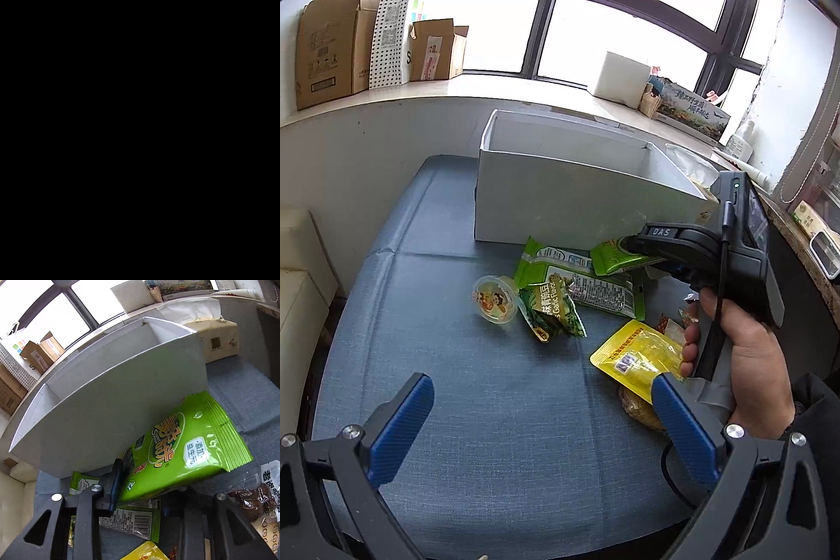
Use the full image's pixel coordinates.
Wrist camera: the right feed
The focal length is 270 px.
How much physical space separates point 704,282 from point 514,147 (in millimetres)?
378

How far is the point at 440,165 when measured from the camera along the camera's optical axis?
434 millimetres

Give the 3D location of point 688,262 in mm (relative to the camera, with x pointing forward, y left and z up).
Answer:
(189, -100, 14)

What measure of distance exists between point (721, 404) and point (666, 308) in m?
0.186

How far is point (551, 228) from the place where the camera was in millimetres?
316

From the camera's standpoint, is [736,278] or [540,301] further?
[540,301]

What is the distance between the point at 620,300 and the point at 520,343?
120 millimetres

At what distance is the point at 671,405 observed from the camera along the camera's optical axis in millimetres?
89

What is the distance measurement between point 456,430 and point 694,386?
18.4cm

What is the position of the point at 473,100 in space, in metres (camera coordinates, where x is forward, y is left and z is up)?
(0.395, 0.154, 0.342)

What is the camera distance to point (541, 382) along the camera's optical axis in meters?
0.219

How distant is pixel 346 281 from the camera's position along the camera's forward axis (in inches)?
26.85

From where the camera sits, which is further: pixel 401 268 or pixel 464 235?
pixel 464 235

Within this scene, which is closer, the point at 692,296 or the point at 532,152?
the point at 692,296

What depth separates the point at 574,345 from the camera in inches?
9.92

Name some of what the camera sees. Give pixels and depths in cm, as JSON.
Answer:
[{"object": "jelly cup", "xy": [495, 299], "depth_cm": 24.0}, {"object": "yellow pouch", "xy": [635, 358], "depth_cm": 22.6}, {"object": "blue tablecloth", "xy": [463, 388], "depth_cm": 19.7}, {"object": "small pea packet", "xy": [554, 310], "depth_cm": 23.5}]

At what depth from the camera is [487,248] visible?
0.310m

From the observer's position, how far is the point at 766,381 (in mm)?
116
